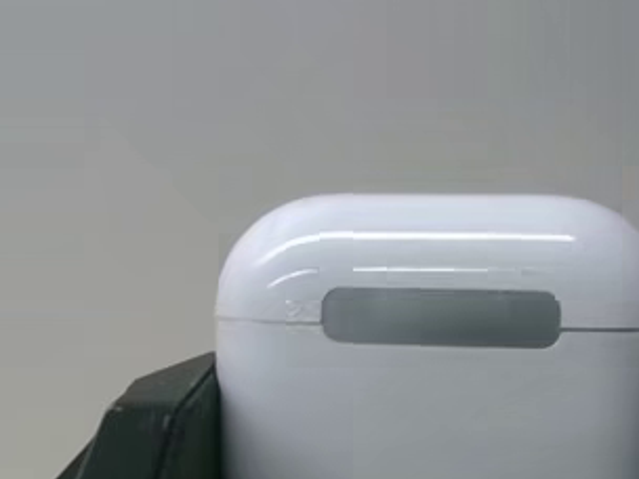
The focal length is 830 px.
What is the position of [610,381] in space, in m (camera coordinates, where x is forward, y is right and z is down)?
(0.082, 0.030, 0.014)

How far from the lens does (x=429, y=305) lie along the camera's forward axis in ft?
0.277

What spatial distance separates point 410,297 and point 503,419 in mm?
16

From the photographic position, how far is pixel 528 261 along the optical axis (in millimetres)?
84

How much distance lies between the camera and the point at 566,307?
0.270ft

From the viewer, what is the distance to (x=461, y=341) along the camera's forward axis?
0.084 m

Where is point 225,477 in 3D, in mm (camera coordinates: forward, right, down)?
(90, -10, 26)

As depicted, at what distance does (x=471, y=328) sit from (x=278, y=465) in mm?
25

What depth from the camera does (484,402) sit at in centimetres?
8.3

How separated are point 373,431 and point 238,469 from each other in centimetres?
1.6

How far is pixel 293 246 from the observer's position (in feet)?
0.288

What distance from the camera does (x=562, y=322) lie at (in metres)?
0.082

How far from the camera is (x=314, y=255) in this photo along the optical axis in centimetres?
8.7

